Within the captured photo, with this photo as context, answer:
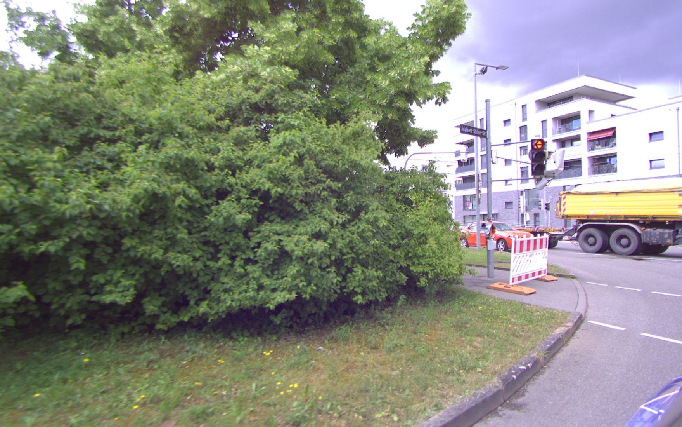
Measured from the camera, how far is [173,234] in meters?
4.27

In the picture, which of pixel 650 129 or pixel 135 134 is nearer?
pixel 135 134

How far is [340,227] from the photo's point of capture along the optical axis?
5532mm

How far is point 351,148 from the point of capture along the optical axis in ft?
18.0

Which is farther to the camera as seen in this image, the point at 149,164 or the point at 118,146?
the point at 118,146

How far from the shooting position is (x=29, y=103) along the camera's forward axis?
421 centimetres

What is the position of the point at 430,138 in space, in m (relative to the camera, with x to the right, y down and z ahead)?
(2.73, -2.19, 11.67)

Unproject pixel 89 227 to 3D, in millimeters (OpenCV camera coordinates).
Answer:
(-2623, 140, 4030)

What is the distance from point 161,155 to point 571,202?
60.3 feet

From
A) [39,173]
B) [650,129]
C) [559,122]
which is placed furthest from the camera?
[559,122]

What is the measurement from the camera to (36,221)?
366 centimetres

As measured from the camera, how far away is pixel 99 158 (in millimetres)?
4464

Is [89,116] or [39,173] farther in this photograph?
[89,116]

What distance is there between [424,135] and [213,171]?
7850 millimetres

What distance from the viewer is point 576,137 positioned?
5224 centimetres

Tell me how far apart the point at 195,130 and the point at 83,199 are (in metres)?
1.74

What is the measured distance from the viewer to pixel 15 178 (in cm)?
390

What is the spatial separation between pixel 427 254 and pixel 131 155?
4146 mm

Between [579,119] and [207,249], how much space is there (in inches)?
2159

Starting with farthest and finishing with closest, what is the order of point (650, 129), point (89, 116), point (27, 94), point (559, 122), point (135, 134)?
point (559, 122) > point (650, 129) > point (135, 134) > point (89, 116) > point (27, 94)

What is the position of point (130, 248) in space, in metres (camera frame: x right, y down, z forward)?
(-2.20, 0.35, 4.05)

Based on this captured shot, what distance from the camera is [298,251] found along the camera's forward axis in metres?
4.33

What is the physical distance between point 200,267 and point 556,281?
312 inches
